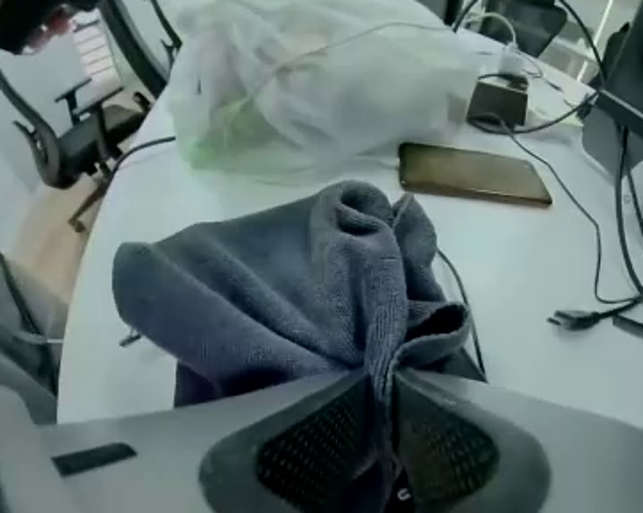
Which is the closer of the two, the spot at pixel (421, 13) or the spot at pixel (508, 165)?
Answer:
the spot at pixel (421, 13)
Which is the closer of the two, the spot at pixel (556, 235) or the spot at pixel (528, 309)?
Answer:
the spot at pixel (528, 309)
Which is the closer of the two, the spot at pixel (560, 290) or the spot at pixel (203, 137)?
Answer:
the spot at pixel (560, 290)
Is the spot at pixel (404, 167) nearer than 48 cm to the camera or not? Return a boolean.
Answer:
true
